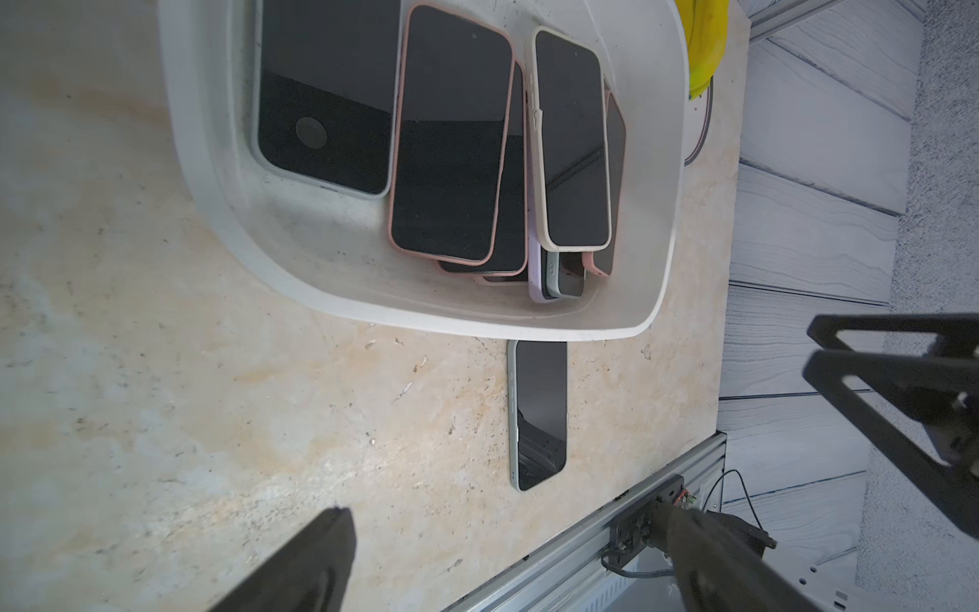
Prompt: To reach the pink-cased phone at x=416, y=253, how far do I go left or right, up or down, forward or back?
a) right by 5.7 cm; up by 2.1 cm; forward by 16.8 cm b) left by 5.7 cm; down by 2.1 cm; forward by 16.8 cm c) right by 5.7 cm; down by 2.1 cm; forward by 16.8 cm d) left by 5.7 cm; up by 2.1 cm; forward by 16.8 cm
Response: d

Prompt: Need to know: does aligning with the pink phone at x=446, y=175 require a leftward move of the jaws?
a) No b) Yes
Response: b

Prompt: how do i move the hand so it points straight at the white storage box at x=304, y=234, left/right and up/down
a) right by 11.7 cm; down by 4.0 cm b) right by 11.7 cm; up by 4.0 cm c) left by 11.7 cm; down by 4.0 cm d) left by 11.7 cm; up by 4.0 cm
Response: d

Prompt: How far ahead of your fingertips is the pink phone at x=446, y=175, counting only the way the gripper faces?
a) 28.3 cm b) 19.0 cm
Response: b

Prompt: My hand camera: how far up or down to the pink phone at x=446, y=175 from my aim?
a) down by 6.7 cm b) up by 6.7 cm
Response: b

